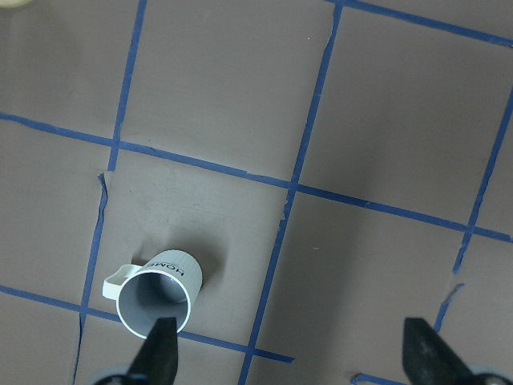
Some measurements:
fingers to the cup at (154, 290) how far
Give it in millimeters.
The cup at (154, 290) is 392mm away.
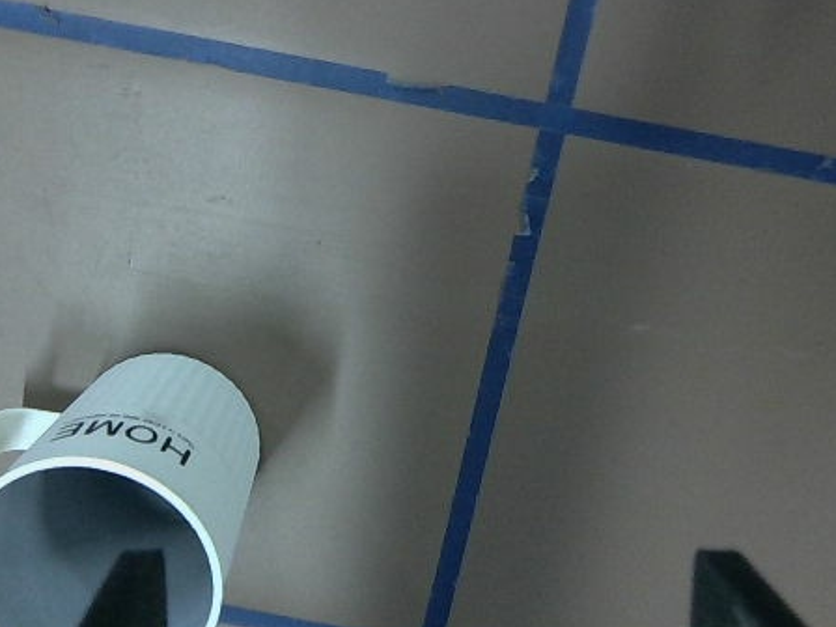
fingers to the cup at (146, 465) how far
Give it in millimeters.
The cup is 133mm away.
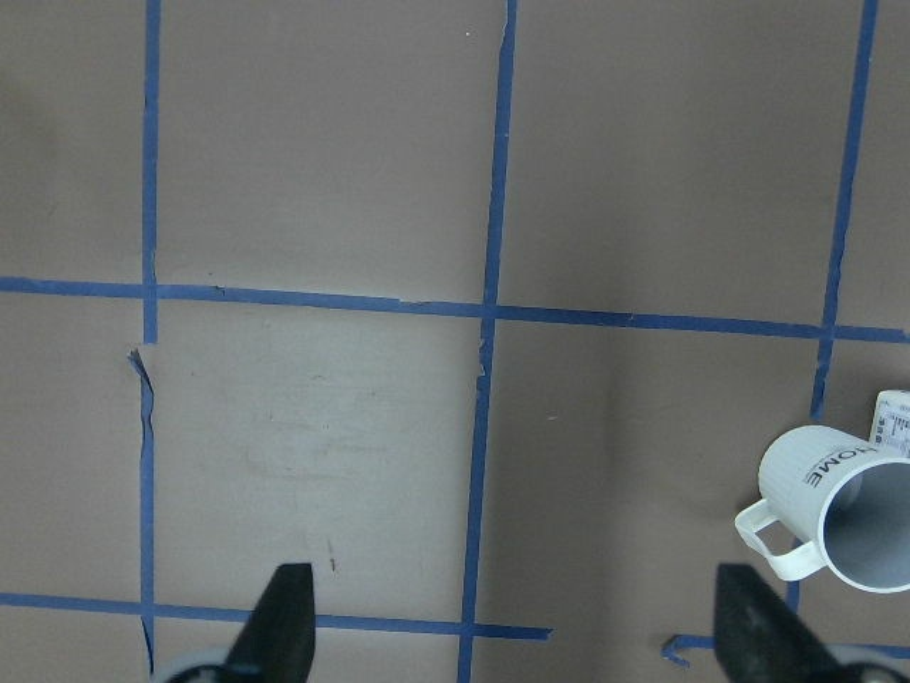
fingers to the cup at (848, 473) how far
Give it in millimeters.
The cup at (848, 473) is 319mm away.
